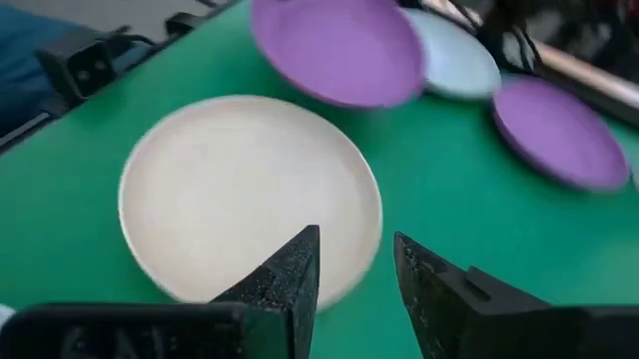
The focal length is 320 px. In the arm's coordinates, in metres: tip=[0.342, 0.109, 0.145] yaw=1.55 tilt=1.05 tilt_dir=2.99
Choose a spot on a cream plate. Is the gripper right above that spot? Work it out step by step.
Cream plate: at (240, 189)
Going straight down, the gripper lands at: (286, 338)
Gap right in the image: about -0.050 m
Gap up in the image: about 0.112 m
Image right, in the arm's axes = (cos(yaw), sin(yaw)) = (cos(1.55), sin(1.55)) = (0.021, 1.000)
Image up, in the arm's axes = (-sin(yaw), cos(yaw)) = (-1.000, 0.021)
Move = gap right * image right + gap up * image up = -0.050 * (0.021, 1.000) + 0.112 * (-1.000, 0.021) = (-0.113, -0.048) m
Goal = tip + move = (0.342, 0.109) + (-0.113, -0.048) = (0.229, 0.061) m
Distance to move = sqrt((-0.113)^2 + (-0.048)^2) = 0.123 m
Lined up (within 0.02 m)? 0.123 >= 0.02, so no
